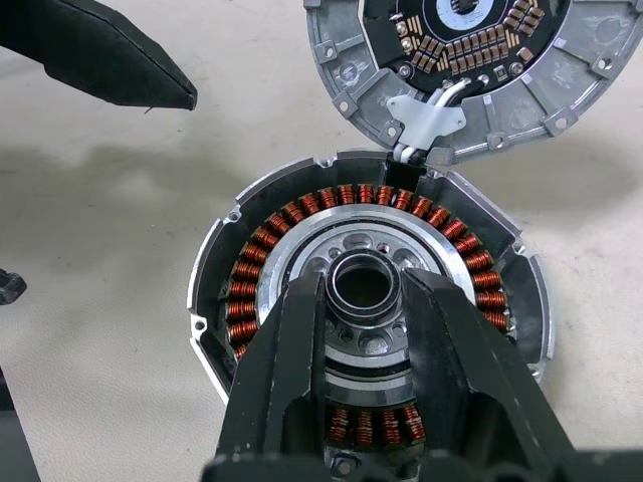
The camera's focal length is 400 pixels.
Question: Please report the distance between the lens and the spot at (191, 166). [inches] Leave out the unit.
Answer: 6.6

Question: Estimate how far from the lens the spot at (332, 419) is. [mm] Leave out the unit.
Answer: 91

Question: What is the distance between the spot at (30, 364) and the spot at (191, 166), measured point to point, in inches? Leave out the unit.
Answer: 3.6

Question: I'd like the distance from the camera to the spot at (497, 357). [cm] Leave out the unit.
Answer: 6.6

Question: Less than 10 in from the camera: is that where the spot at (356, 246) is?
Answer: Yes.

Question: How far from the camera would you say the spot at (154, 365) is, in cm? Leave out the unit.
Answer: 12.4

